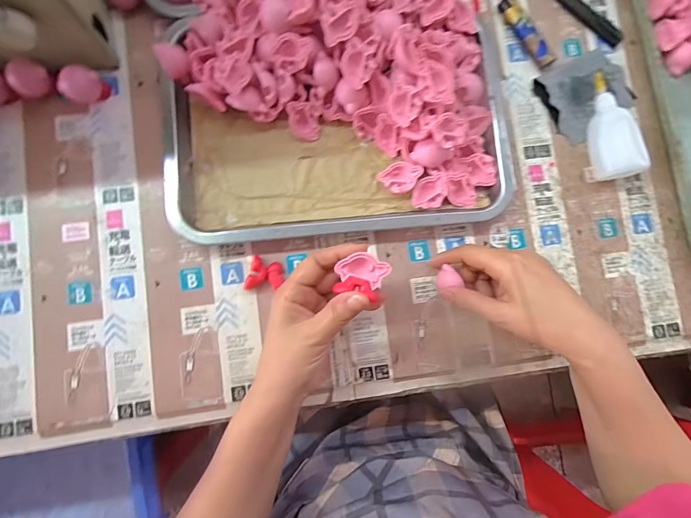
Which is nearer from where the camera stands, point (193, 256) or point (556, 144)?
point (193, 256)

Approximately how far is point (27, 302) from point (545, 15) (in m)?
0.573

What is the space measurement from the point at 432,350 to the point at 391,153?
7.46 inches

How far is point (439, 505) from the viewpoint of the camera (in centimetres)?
24.1

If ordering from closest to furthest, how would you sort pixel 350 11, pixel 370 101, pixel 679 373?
pixel 350 11
pixel 370 101
pixel 679 373

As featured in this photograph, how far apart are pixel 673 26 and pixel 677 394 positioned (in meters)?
1.159

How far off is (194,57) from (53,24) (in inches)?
4.07

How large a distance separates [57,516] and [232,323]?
0.498 m

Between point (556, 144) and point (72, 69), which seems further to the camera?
point (556, 144)

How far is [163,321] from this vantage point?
31.1cm

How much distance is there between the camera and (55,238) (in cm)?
30.7

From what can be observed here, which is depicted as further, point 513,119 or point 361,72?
point 513,119

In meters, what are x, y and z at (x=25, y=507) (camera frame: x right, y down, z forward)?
(-0.503, 0.390, 0.546)

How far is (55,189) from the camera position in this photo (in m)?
0.311

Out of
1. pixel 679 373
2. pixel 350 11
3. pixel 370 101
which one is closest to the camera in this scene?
pixel 350 11

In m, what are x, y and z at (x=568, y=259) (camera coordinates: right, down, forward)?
(0.218, 0.000, 0.340)

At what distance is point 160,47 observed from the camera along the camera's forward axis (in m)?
0.301

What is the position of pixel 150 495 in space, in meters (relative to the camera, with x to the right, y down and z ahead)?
(-0.287, 0.347, 0.511)

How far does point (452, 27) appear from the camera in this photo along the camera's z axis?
1.070ft

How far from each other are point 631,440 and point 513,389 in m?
0.855

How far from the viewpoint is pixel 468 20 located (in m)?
0.329

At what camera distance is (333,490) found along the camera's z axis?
331 millimetres

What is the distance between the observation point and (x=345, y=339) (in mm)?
319
